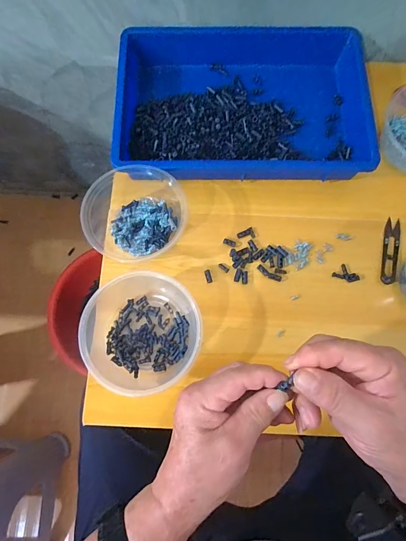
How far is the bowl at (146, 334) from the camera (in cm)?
42.0
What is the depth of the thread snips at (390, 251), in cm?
47.1
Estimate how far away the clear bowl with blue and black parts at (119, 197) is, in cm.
46.0
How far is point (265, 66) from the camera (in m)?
0.471
